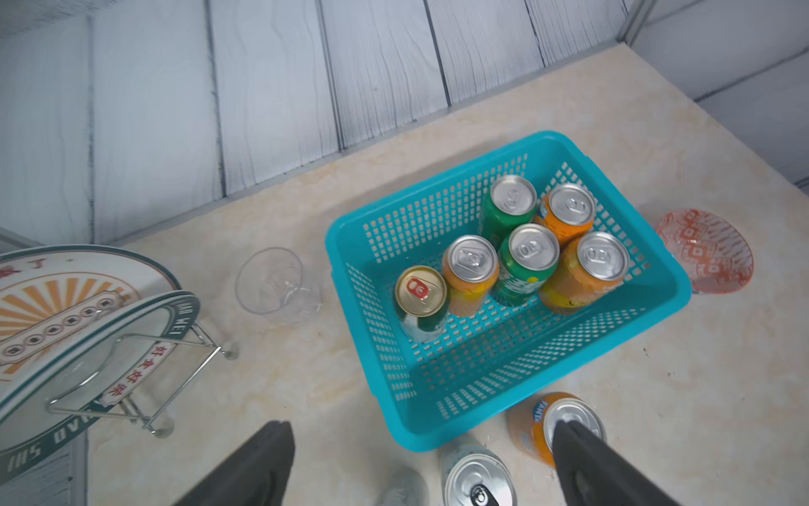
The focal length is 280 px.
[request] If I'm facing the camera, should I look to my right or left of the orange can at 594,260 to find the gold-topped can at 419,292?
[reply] Right
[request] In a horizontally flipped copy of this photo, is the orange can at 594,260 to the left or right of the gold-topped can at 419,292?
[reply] Left
